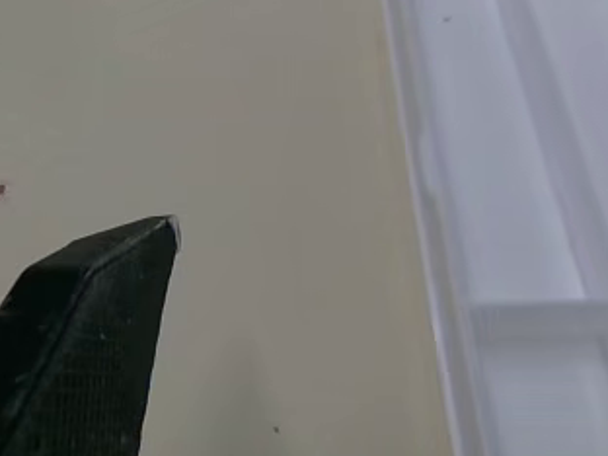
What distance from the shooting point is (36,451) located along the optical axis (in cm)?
6.5

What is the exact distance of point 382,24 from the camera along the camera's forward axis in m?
0.222

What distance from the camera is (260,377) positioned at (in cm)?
16.1

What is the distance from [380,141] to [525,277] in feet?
0.166

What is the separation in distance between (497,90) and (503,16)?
3.1cm

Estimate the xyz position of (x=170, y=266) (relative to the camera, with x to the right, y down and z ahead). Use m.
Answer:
(-0.018, 0.005, 0.106)

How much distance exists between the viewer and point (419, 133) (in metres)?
0.194

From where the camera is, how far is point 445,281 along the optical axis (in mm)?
166

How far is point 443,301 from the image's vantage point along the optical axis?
16.6 centimetres

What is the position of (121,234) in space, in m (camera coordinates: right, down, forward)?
(-0.022, 0.001, 0.095)

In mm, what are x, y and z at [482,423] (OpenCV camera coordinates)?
(35, 38, 151)

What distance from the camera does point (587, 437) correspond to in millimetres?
160

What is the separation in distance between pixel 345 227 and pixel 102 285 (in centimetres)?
10.7

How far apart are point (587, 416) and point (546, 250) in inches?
1.60

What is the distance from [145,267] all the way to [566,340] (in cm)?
11.2

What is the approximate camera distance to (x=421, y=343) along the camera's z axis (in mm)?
169

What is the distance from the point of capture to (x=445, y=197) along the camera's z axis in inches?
7.26
